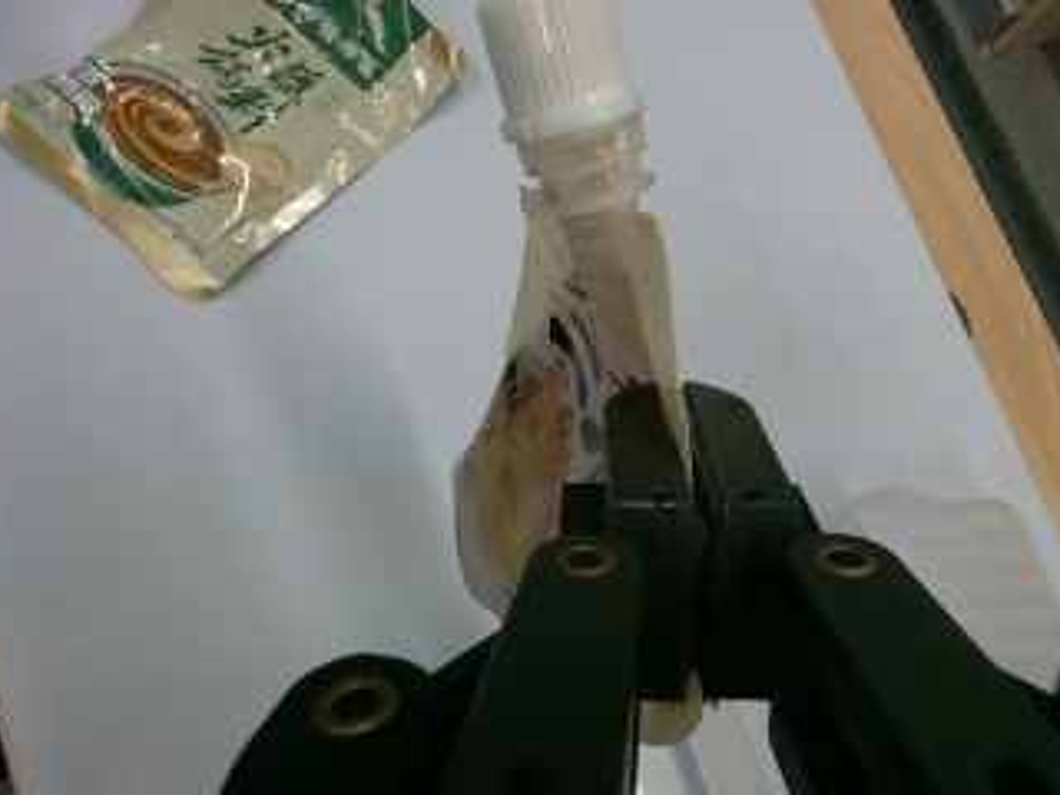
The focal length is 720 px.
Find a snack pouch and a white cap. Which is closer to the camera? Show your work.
Snack pouch: pixel (203, 130), depth: about 31.7 cm
White cap: pixel (554, 41), depth: about 8.7 cm
Comparison: 8.7 < 31.7
Answer: white cap
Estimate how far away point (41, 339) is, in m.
0.292
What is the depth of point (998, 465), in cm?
41.4
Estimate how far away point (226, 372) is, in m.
0.309
